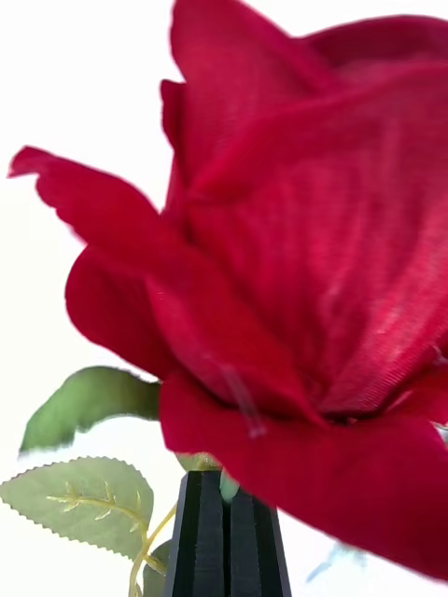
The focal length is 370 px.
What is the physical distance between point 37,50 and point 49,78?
17 mm

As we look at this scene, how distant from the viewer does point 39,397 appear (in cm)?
26.8

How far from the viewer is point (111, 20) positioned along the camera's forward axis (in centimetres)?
22.5

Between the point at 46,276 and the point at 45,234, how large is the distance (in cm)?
2.9

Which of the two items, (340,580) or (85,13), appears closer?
(85,13)

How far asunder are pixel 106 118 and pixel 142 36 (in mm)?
55

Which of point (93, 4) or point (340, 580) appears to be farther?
point (340, 580)

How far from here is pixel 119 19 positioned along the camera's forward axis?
8.89 inches

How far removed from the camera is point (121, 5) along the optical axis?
22.4 centimetres

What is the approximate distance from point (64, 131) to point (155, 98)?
6.2 cm

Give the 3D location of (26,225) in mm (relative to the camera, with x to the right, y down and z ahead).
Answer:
(-130, -50, 246)

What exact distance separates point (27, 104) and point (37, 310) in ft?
0.441

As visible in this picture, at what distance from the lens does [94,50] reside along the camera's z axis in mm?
228

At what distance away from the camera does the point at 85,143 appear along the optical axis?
0.239m

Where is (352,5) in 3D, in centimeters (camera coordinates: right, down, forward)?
(8.6, -19.0, 23.4)

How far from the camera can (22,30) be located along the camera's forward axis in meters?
0.223

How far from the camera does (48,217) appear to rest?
0.807 feet

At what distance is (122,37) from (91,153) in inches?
2.88

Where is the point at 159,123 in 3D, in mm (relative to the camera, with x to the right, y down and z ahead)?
(-39, -116, 239)

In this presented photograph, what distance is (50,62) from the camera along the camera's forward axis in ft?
0.746

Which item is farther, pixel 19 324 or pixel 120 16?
pixel 19 324
